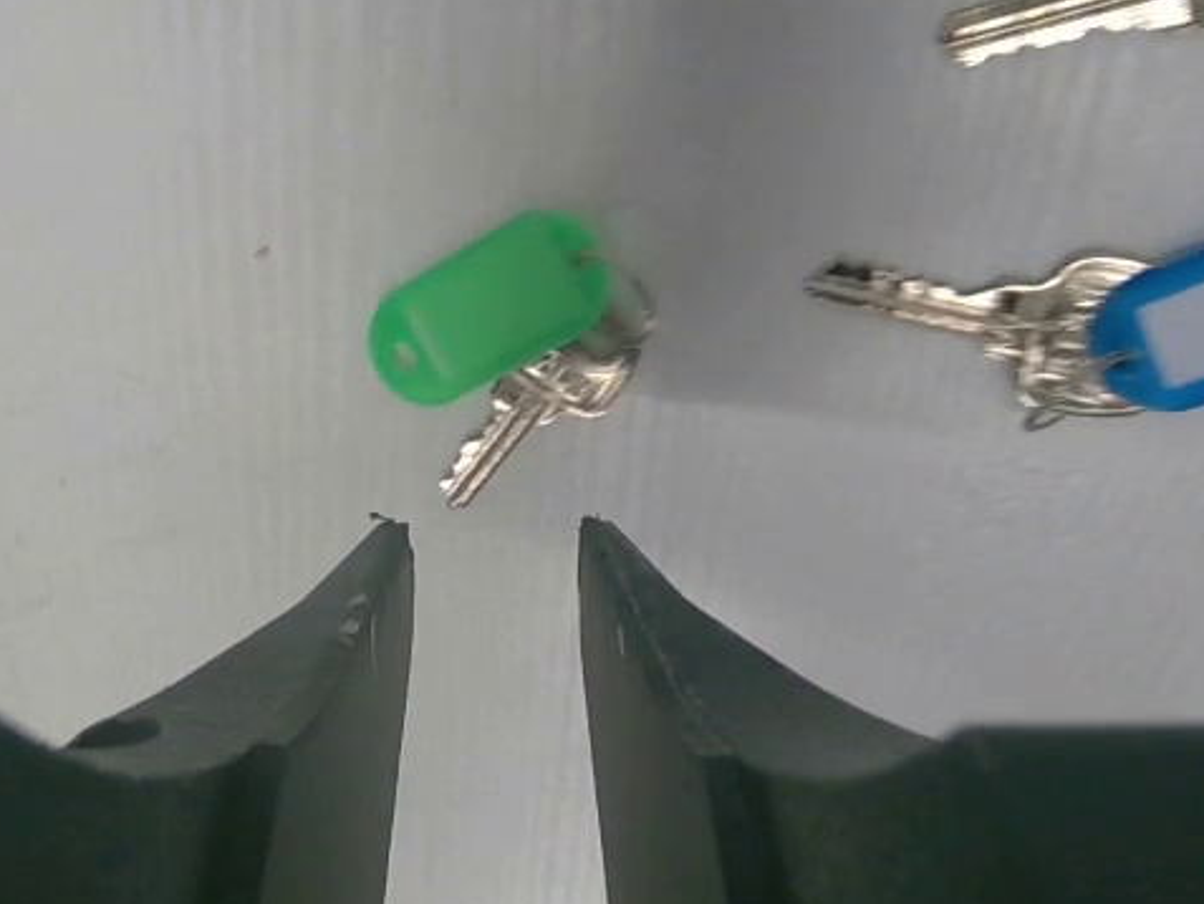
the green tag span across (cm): 2
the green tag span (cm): 5
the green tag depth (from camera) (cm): 17
